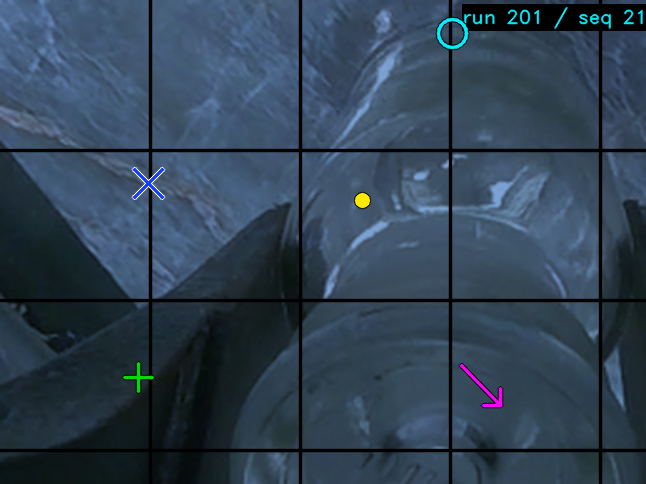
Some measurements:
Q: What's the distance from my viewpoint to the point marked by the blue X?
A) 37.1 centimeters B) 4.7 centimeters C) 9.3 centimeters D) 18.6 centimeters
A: D) 18.6 centimeters
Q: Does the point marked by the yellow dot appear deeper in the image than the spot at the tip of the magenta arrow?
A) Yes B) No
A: A) Yes
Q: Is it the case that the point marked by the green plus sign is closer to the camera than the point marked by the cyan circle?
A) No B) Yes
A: B) Yes
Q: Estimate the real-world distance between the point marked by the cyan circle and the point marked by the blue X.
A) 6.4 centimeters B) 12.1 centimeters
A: A) 6.4 centimeters
